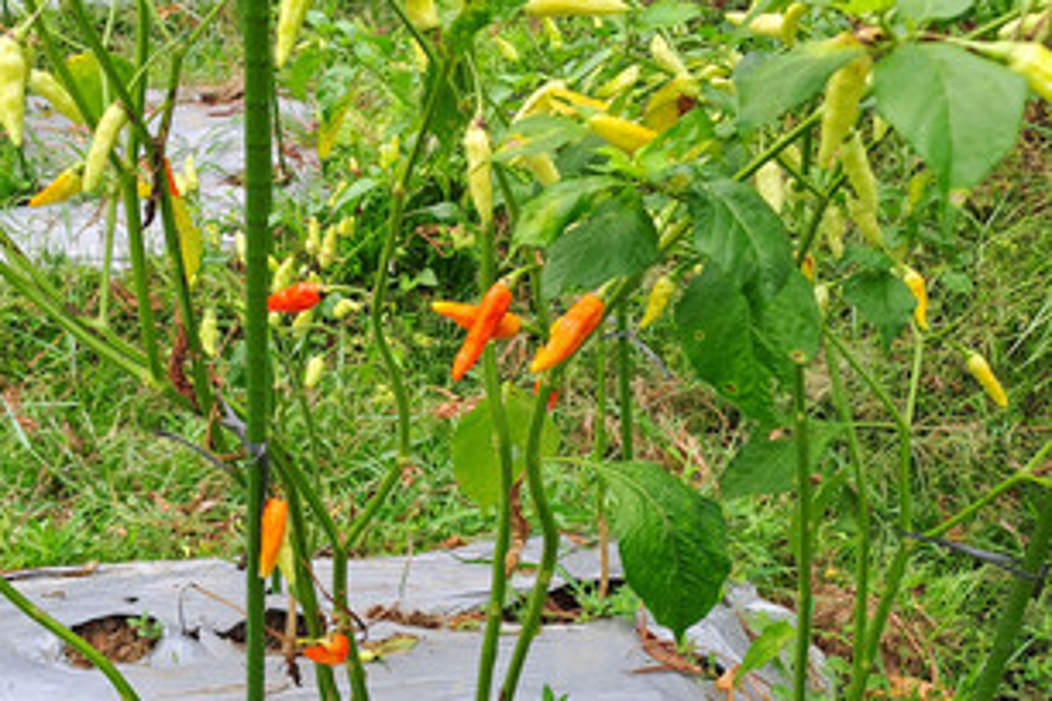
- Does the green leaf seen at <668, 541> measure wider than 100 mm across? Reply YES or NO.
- NO
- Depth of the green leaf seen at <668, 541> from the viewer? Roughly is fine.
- 685 mm
